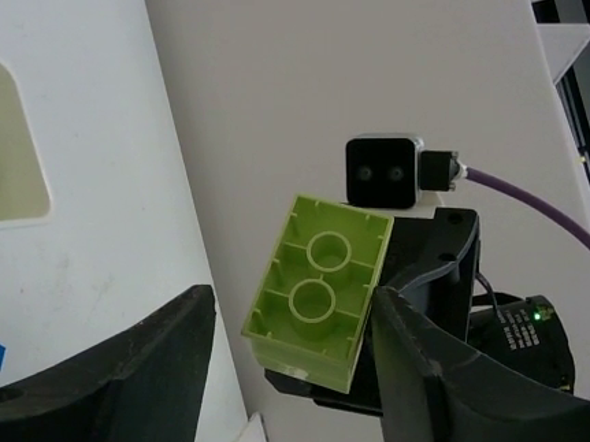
Tell me the depth offset from the spot at 140,121 to the spot at 316,424.
Answer:
130 mm
what depth is the spot at 240,441 at
Answer:
693 mm
Need depth of the spot at 382,322 from the camera.
Answer:
124 mm
